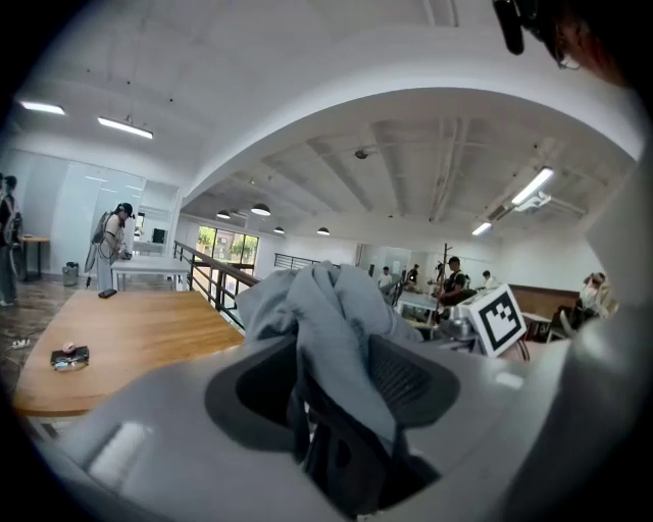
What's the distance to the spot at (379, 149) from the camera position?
Approximately 2.49 m.
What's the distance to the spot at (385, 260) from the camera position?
Approximately 6.35 m.
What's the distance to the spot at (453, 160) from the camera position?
Approximately 2.07 m.
